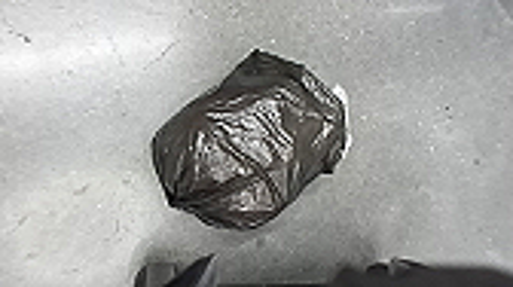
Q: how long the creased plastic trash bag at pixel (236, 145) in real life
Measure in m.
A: 0.328 meters end to end.
